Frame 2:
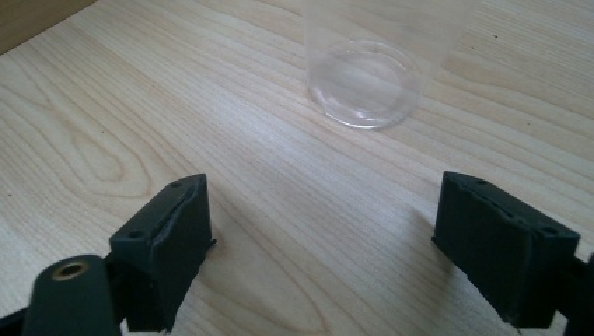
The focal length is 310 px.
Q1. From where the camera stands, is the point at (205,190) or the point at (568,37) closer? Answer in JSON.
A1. {"answer": "point at (205,190)"}

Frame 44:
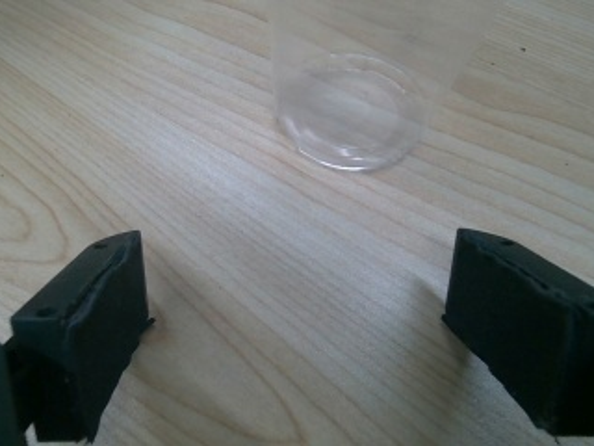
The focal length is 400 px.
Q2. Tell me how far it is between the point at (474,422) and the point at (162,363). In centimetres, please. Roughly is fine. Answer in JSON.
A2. {"answer_cm": 7}

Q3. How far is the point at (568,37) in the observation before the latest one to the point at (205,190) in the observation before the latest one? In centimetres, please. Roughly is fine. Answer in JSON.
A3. {"answer_cm": 19}

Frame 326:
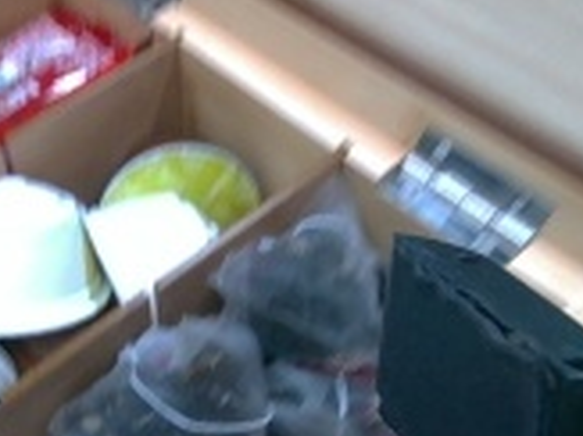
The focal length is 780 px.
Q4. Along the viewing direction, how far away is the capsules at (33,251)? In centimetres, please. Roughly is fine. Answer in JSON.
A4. {"answer_cm": 20}

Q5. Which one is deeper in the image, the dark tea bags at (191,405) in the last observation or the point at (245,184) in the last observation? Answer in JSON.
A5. {"answer": "point at (245,184) in the last observation"}

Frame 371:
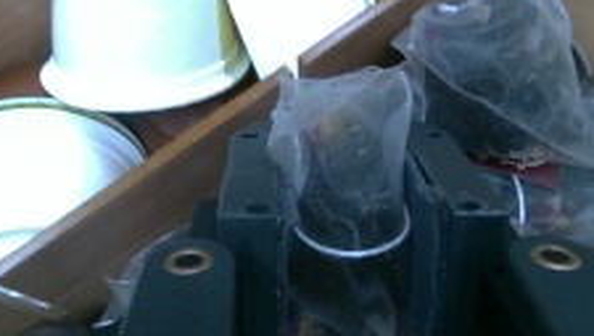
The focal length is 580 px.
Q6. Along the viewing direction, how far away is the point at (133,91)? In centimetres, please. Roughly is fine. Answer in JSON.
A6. {"answer_cm": 13}

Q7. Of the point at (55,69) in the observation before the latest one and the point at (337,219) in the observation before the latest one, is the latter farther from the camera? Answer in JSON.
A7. {"answer": false}

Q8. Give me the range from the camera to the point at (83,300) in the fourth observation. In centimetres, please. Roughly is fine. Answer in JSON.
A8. {"answer_cm": 12}

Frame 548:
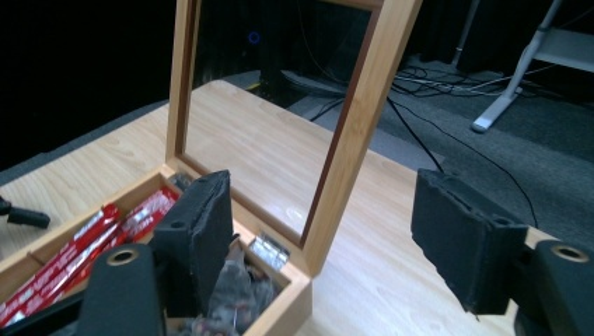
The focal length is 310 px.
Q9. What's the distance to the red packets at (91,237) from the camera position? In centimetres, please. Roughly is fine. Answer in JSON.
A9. {"answer_cm": 30}

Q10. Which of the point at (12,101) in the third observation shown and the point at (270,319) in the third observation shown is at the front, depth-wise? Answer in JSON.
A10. {"answer": "point at (270,319) in the third observation shown"}

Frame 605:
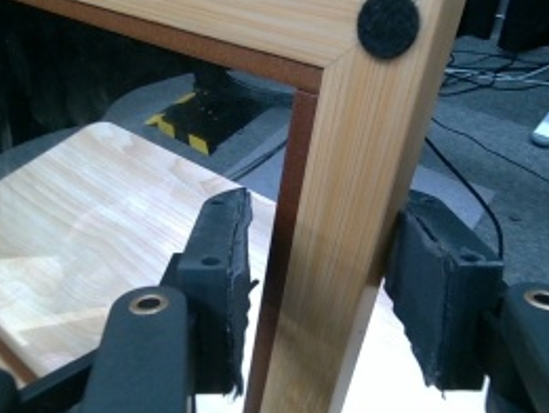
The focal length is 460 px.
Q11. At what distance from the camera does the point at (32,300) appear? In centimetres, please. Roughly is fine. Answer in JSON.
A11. {"answer_cm": 23}

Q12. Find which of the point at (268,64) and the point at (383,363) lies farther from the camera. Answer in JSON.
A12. {"answer": "point at (383,363)"}

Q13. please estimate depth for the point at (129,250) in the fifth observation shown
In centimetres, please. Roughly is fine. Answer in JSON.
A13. {"answer_cm": 7}

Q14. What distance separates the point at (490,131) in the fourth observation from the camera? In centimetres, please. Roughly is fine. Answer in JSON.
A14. {"answer_cm": 12}

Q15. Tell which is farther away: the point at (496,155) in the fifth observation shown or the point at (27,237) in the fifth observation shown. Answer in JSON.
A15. {"answer": "point at (496,155) in the fifth observation shown"}

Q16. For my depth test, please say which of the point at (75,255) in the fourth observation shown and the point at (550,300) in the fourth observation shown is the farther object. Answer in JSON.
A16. {"answer": "point at (75,255) in the fourth observation shown"}

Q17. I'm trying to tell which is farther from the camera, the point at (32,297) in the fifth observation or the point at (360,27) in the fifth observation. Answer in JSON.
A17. {"answer": "point at (32,297) in the fifth observation"}

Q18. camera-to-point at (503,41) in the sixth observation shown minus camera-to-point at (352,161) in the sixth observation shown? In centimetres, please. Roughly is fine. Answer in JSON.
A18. {"answer_cm": 172}

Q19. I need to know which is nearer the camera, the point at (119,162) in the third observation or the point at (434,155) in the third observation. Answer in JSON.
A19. {"answer": "point at (434,155) in the third observation"}

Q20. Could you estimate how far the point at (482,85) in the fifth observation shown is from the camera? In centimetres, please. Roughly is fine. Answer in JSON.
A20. {"answer_cm": 175}

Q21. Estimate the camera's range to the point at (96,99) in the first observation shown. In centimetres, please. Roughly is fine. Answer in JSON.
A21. {"answer_cm": 13}

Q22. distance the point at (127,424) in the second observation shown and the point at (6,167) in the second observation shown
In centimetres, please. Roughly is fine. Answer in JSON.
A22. {"answer_cm": 9}

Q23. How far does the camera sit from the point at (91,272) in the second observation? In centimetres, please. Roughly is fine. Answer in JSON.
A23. {"answer_cm": 7}

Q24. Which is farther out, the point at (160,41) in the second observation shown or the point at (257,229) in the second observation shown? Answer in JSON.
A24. {"answer": "point at (160,41) in the second observation shown"}

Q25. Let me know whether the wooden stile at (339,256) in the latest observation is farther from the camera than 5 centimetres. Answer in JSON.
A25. {"answer": true}

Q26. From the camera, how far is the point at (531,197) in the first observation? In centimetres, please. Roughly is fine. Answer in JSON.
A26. {"answer_cm": 11}

